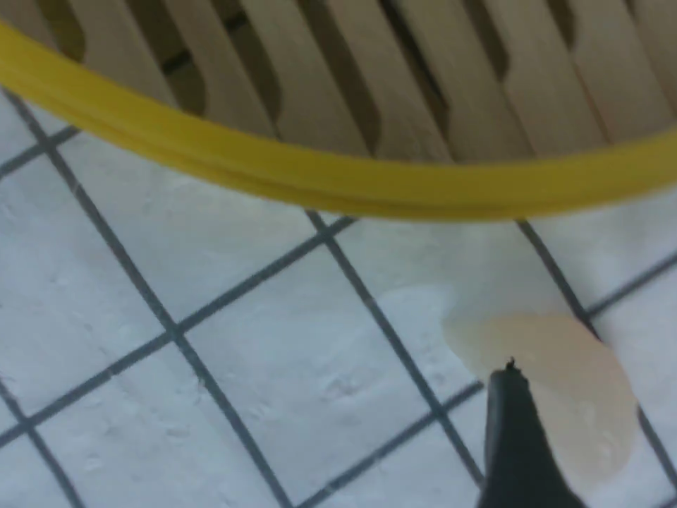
Give the depth of the point at (124, 415) relative to the camera. Roughly is fine. Answer in a sentence. The distance between the lens and the point at (124, 415) is 15 centimetres.
How far back from the lens is the whitish dumpling at (560, 373)? Roughly is fine. Answer in a sentence. The range from the camera to the whitish dumpling at (560, 373) is 15 centimetres.
Looking at this photo, what's the depth of the point at (84, 329)? Roughly is fine. Answer in a sentence. Measured from the camera, the point at (84, 329) is 15 centimetres away.
